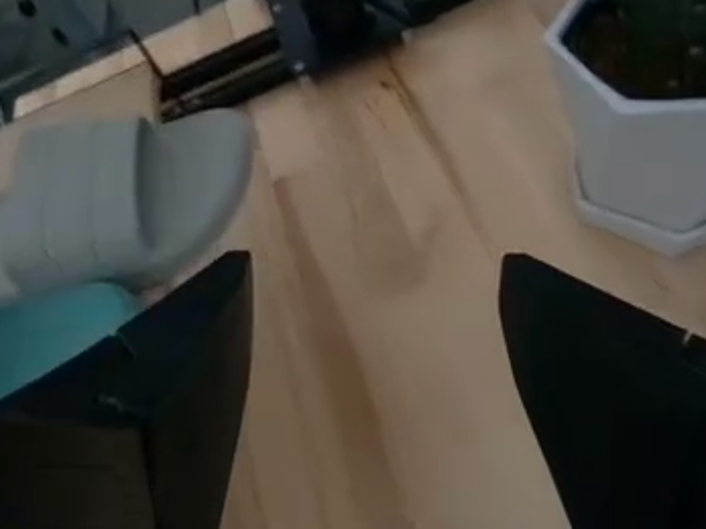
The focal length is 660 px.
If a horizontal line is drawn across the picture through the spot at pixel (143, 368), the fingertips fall above it.
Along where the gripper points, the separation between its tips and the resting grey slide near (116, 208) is 0.220 m.
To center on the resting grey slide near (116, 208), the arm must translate left.
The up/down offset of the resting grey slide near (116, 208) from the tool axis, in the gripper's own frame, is 0.077 m down.
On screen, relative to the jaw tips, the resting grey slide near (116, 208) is higher.
